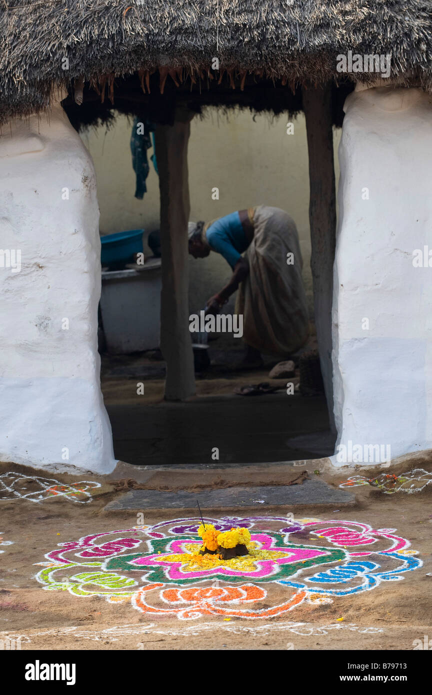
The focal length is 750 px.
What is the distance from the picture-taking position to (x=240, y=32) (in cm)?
420

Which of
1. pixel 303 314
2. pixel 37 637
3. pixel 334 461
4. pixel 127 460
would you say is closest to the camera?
pixel 37 637

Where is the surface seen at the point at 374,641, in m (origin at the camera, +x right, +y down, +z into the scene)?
(0.49, 0.91, 2.32)

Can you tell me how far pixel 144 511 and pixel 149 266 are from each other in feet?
22.2

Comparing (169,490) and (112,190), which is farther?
(112,190)

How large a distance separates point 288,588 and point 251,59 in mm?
2897

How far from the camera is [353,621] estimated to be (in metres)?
2.54

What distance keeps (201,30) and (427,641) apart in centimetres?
337

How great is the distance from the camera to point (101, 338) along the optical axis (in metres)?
11.0

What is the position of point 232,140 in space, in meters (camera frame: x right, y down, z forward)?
(0.25, -3.14, 11.31)

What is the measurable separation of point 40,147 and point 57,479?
6.67 ft

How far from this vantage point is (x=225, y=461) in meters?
5.39

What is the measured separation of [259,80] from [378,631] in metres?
4.65

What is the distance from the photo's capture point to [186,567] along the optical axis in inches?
128

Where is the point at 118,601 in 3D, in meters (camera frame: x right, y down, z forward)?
(-0.37, 0.97, 2.85)

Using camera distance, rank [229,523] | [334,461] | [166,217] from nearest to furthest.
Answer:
[229,523], [334,461], [166,217]

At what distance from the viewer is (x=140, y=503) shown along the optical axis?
4125 millimetres

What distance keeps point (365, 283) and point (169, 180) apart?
158 inches

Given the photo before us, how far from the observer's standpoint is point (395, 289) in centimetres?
451

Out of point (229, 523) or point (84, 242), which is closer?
point (229, 523)

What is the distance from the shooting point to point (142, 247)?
11.1 metres

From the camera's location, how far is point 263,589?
2.92 metres

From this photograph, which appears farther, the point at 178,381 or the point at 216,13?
the point at 178,381
